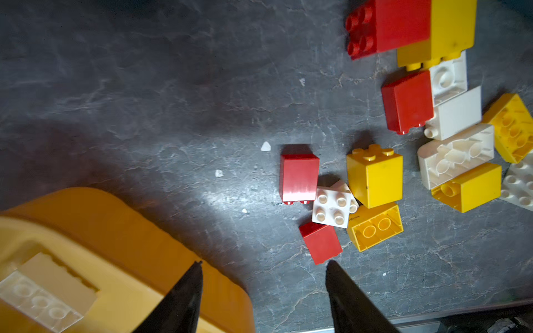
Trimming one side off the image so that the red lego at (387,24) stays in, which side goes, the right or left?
Left
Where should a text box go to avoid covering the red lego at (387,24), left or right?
Left
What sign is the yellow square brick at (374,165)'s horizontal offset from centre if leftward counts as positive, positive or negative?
Negative
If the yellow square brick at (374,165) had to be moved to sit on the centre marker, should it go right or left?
Left
